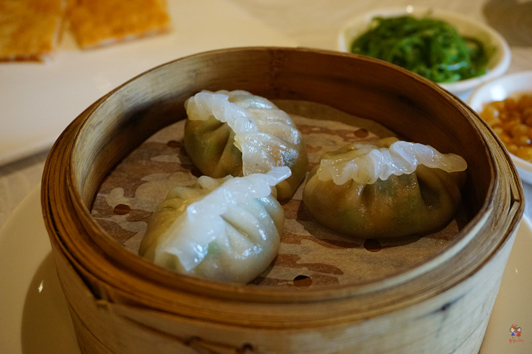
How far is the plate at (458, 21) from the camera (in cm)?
41.1
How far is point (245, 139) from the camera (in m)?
0.261
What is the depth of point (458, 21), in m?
0.396
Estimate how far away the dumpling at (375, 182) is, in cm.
25.5
